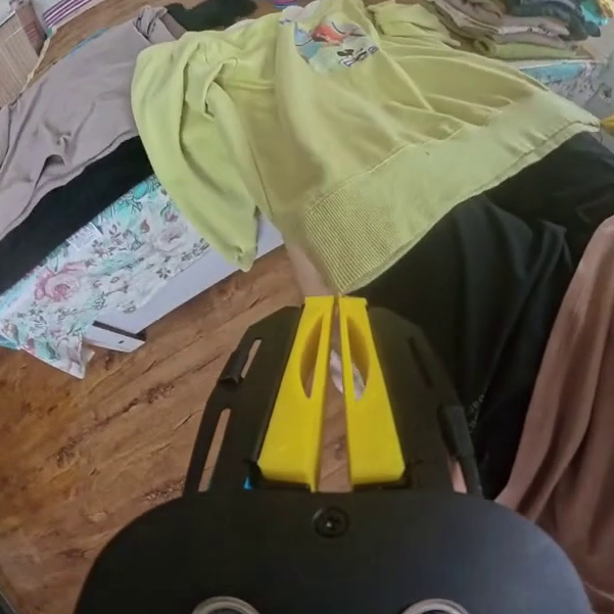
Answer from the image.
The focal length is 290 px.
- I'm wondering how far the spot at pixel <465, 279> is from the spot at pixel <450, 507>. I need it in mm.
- about 151 mm
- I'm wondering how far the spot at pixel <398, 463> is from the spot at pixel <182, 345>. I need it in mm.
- about 849 mm
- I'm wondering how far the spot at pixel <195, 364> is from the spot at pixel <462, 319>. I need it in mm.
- about 775 mm
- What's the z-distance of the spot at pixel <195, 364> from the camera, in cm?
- about 79.4 cm
